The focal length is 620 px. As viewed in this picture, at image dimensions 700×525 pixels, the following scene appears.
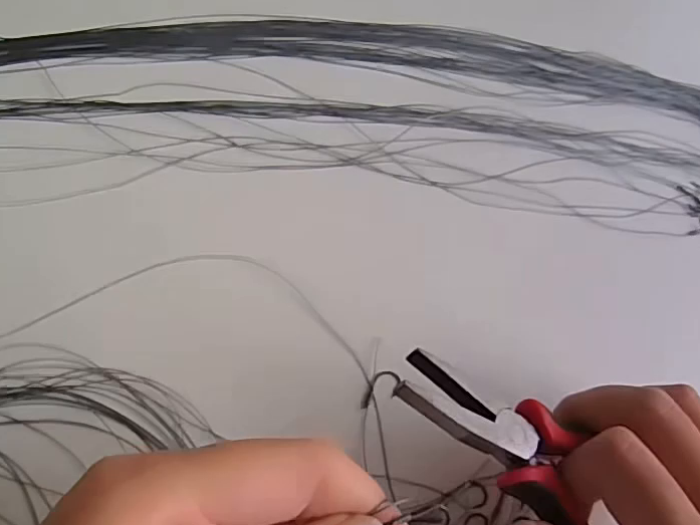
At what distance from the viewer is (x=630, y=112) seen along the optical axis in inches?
10.03

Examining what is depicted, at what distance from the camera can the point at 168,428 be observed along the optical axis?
178mm

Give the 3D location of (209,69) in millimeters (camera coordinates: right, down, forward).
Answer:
(-50, -75, 225)

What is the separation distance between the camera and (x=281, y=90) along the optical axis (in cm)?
22.7

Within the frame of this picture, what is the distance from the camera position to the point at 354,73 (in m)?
0.234

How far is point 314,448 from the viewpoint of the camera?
12.0 centimetres

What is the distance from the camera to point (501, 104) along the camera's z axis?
0.792 ft

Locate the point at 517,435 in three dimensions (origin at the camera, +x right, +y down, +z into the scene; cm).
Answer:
(4.6, 4.4, 15.7)

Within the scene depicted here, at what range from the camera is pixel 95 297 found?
0.187 meters

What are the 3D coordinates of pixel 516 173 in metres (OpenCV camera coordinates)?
(0.064, -0.036, 0.231)

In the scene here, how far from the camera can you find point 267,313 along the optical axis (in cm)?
19.5

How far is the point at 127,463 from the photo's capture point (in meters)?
0.105
